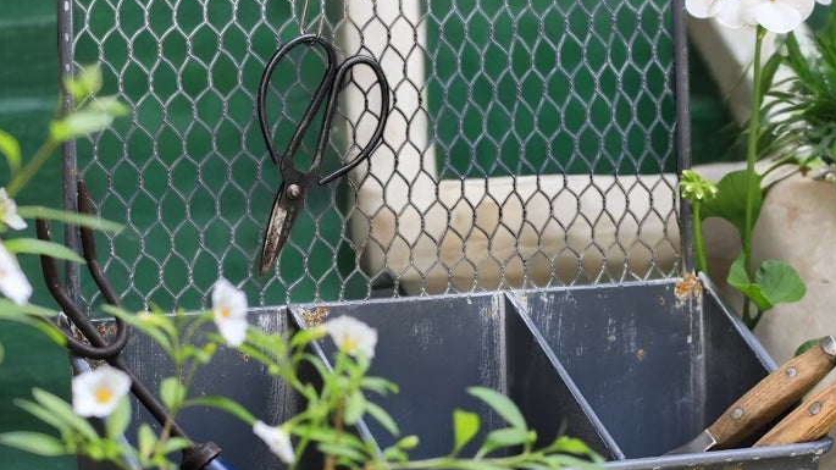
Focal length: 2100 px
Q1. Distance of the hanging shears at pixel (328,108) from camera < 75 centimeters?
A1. no

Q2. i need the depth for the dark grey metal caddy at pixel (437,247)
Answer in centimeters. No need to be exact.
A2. 128 centimeters from the camera.

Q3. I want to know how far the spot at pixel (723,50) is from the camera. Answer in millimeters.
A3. Around 1509 millimeters.

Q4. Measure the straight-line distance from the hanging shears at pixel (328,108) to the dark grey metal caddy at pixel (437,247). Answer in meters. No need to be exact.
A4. Straight line: 0.14 meters.

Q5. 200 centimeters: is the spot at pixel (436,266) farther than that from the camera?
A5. no

